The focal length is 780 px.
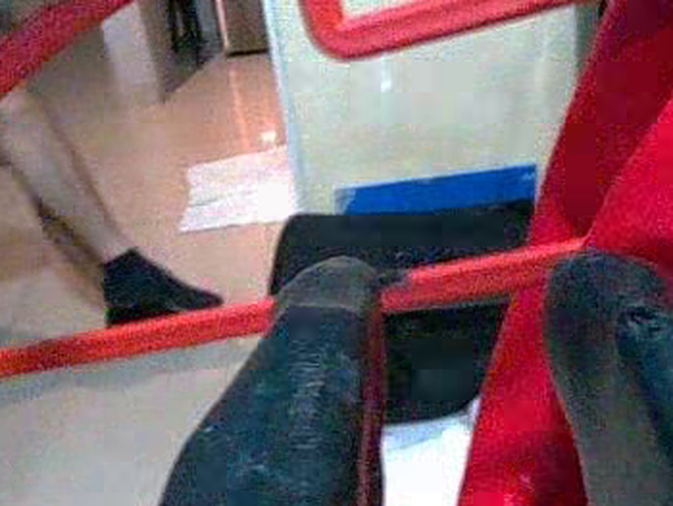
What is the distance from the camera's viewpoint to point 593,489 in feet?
0.260

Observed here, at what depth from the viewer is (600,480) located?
7.6 centimetres

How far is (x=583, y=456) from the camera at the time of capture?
0.083 meters

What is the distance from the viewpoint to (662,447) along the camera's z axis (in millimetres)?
63

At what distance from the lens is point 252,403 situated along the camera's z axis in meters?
0.067

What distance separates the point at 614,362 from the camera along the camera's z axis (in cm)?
7.2

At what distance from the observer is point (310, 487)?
6.0 cm
